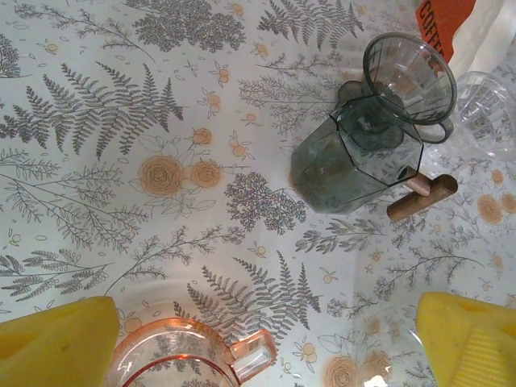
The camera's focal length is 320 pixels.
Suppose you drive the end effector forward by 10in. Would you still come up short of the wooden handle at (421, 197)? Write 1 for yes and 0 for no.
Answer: 0
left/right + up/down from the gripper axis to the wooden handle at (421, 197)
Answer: You'd move 5.8in to the right and 2.3in down.
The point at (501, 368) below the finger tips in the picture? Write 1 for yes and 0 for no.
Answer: 1.
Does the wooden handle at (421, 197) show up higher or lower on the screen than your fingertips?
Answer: The wooden handle at (421, 197) is higher in the image.
